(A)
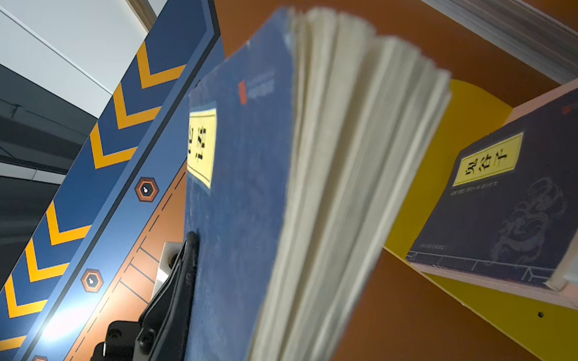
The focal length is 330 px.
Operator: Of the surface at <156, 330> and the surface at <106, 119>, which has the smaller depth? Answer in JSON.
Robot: {"estimate": "surface at <156, 330>"}
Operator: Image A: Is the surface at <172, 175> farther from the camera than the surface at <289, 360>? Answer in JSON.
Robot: {"estimate": true}
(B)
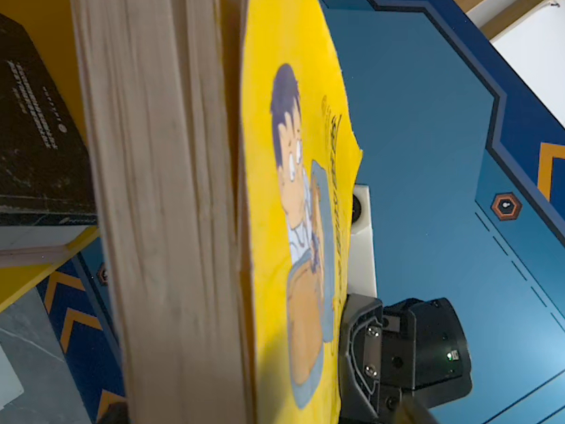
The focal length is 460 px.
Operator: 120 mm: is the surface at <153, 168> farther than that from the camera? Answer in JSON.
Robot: {"estimate": false}
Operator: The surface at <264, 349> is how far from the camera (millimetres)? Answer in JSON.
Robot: {"estimate_mm": 83}
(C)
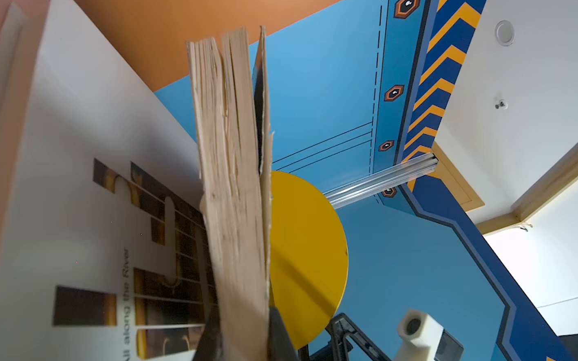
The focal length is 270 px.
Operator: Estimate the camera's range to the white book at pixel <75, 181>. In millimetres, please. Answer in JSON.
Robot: {"estimate_mm": 90}
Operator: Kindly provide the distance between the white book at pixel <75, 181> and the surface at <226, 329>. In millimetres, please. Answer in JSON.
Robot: {"estimate_mm": 73}
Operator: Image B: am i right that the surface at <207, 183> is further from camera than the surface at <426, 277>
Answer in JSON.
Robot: {"estimate": false}
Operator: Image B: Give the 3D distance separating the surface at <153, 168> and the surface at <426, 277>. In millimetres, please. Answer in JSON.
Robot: {"estimate_mm": 762}
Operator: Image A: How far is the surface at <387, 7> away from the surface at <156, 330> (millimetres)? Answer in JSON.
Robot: {"estimate_mm": 628}
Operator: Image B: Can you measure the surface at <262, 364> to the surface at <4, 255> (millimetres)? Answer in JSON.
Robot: {"estimate_mm": 226}
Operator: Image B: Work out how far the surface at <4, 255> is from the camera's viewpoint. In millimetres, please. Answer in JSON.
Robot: {"estimate_mm": 251}
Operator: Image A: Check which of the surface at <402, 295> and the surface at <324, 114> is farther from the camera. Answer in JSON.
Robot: {"estimate": "surface at <402, 295>"}
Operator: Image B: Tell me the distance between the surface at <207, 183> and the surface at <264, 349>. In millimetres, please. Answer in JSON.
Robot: {"estimate_mm": 30}
